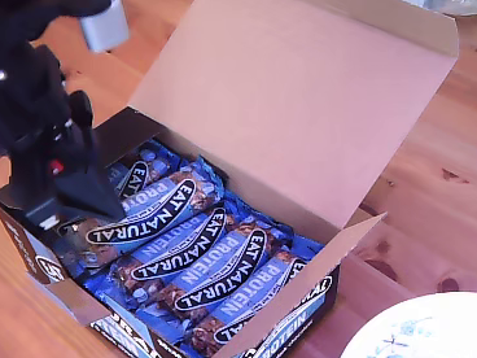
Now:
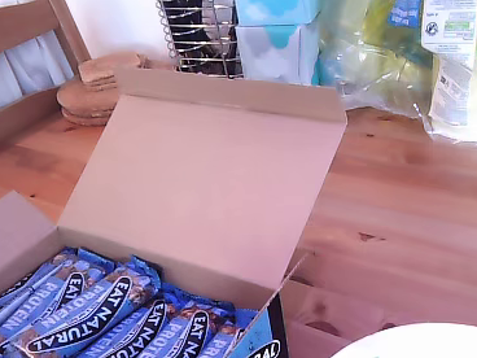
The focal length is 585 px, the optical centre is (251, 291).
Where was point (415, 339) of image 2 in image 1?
[474, 306]
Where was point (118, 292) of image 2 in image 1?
[181, 196]
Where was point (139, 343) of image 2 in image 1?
[194, 251]
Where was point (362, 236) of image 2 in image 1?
[445, 174]
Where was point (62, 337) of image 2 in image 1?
[122, 233]
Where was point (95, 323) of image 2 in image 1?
[154, 224]
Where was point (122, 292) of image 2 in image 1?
[185, 196]
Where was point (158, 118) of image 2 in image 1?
[257, 7]
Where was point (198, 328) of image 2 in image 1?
[255, 248]
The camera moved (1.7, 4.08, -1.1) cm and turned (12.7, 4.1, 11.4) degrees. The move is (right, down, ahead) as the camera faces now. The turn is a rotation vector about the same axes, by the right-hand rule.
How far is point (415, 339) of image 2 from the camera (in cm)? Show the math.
Match in image 1: (474, 306)
Lens distortion: small
Without the rotation = (474, 306) rotated by (-12.7, -4.1, -11.4) degrees = (443, 395)
Parallax in y = 395 - 339 = 56 px
Pixels from centre = 395 - 291 = 104 px
Depth = (focal length × move down - pixels from centre × move ahead) / parallax = (585 × 4.08 - 104 × (-1.1)) / 56 = (2386.8 - (-114.4)) / 56 = 2501.2 / 56 = 44.7 cm
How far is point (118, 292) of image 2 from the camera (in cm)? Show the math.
Match in image 1: (181, 196)
Lens distortion: small
Without the rotation = (181, 196) rotated by (-12.7, -4.1, -11.4) degrees = (134, 345)
Parallax in y = 345 - 292 = 53 px
Pixels from centre = 345 - 291 = 54 px
Depth = (focal length × move down - pixels from centre × move ahead) / parallax = (585 × 4.08 - 54 × (-1.1)) / 53 = (2386.8 - (-59.4)) / 53 = 2446.2 / 53 = 46.2 cm
